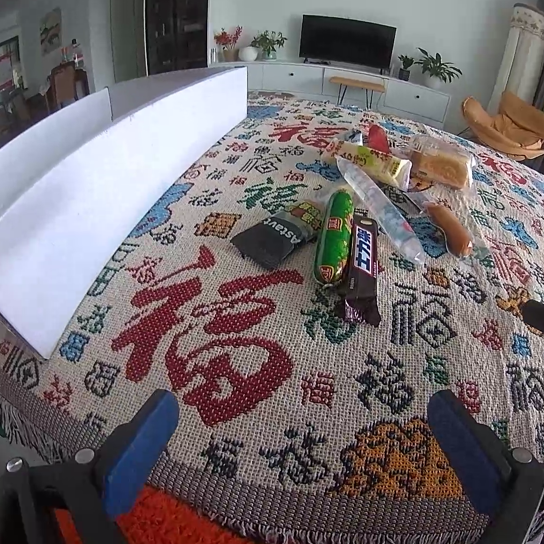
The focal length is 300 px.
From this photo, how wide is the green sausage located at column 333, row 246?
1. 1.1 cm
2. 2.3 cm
2.
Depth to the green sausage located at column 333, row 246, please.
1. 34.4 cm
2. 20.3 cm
2.
